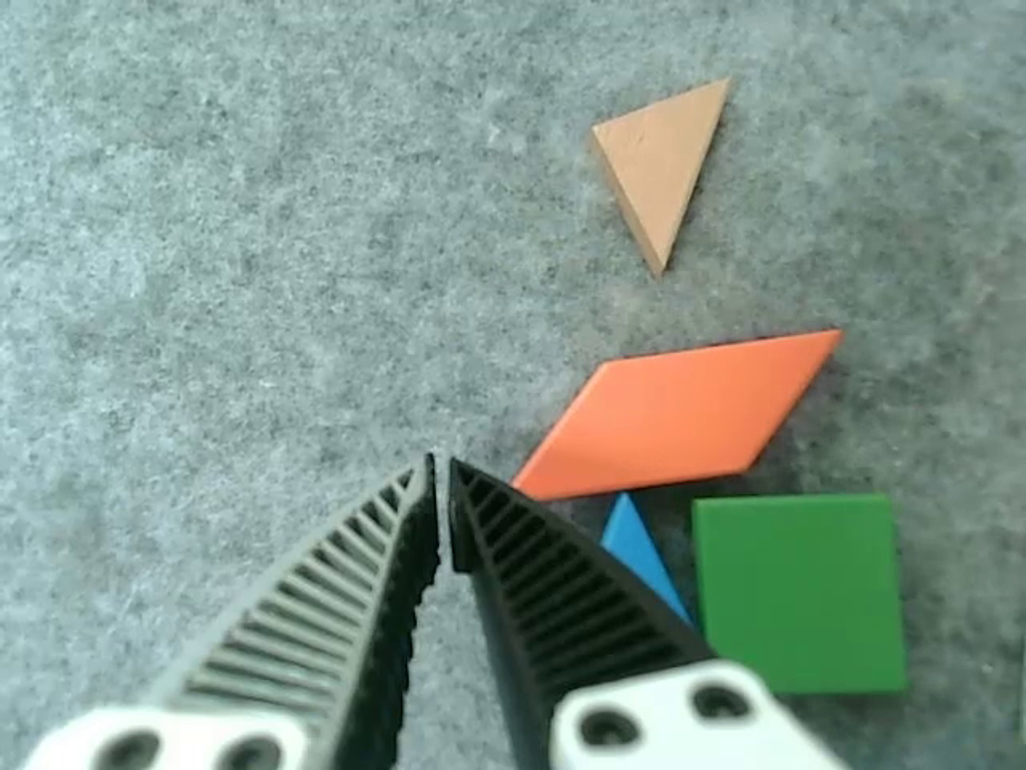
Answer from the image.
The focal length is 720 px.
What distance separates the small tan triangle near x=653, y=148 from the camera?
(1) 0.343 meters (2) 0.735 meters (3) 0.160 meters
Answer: (3)
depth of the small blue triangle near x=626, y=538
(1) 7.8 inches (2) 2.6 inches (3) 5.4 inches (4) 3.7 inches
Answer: (3)
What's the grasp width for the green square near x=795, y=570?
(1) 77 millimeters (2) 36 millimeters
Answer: (2)
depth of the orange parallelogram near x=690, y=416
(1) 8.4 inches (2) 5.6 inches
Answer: (2)
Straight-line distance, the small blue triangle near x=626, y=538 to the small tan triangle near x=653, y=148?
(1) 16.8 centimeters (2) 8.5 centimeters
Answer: (2)
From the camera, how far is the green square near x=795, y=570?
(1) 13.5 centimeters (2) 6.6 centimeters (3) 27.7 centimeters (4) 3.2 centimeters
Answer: (1)
